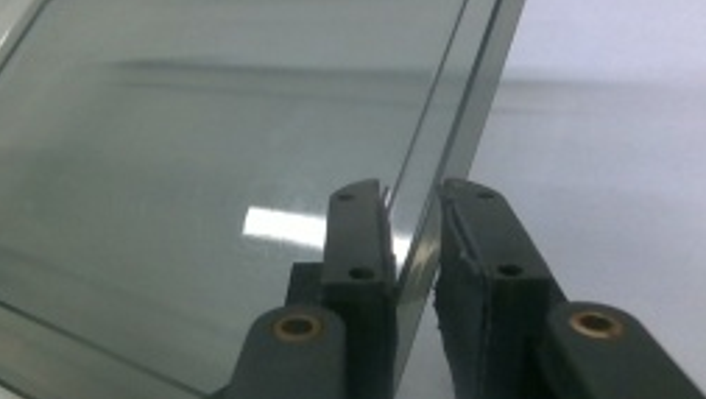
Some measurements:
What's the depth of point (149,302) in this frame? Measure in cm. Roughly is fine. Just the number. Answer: 16
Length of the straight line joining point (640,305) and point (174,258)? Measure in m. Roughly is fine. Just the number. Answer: 0.11
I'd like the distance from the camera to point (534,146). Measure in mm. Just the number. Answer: 157
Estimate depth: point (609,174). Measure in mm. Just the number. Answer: 143
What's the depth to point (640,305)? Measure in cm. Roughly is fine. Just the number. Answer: 12
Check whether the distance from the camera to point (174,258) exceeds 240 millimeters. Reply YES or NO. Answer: NO
